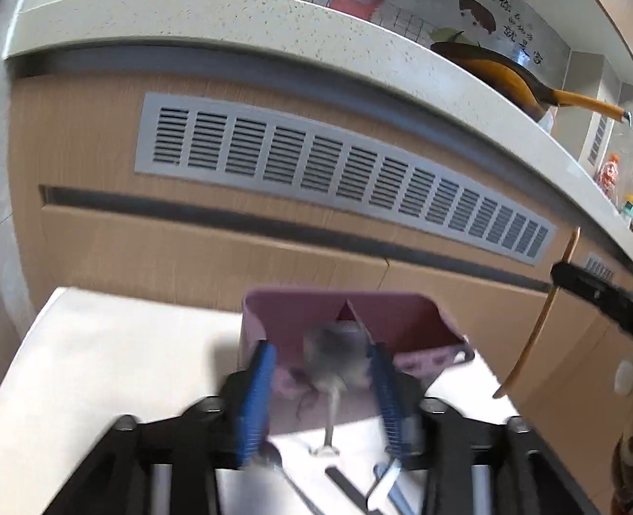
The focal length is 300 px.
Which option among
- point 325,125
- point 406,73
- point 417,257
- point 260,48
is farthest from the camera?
point 417,257

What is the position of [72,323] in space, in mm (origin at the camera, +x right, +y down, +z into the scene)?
(-258, 66, 228)

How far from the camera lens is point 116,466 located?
0.044 metres

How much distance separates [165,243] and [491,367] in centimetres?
67.8

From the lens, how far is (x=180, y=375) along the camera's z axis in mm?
240

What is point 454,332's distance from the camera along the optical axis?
9.65 inches

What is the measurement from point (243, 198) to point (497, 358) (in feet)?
1.981

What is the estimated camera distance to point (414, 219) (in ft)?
1.076

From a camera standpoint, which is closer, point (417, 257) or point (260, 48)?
point (260, 48)

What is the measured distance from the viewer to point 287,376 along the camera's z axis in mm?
159

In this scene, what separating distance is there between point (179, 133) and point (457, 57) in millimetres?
549

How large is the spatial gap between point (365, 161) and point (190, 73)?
191 millimetres

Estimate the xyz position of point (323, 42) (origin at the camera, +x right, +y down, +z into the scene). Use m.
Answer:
(0.005, -0.178, 0.199)

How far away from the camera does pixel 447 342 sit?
24.9cm

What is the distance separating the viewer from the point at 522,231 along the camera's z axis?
36.6 centimetres

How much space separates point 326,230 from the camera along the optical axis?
325mm

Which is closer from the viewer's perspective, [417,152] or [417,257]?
[417,152]

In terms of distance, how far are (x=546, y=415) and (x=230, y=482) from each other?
1.111 m

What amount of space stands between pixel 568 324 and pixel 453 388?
0.552 meters

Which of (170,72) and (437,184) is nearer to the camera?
(170,72)

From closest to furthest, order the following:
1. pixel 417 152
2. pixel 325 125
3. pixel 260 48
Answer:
pixel 260 48, pixel 325 125, pixel 417 152

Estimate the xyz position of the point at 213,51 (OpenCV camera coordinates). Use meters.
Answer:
(-0.091, -0.184, 0.206)

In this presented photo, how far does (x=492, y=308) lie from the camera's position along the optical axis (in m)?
0.441
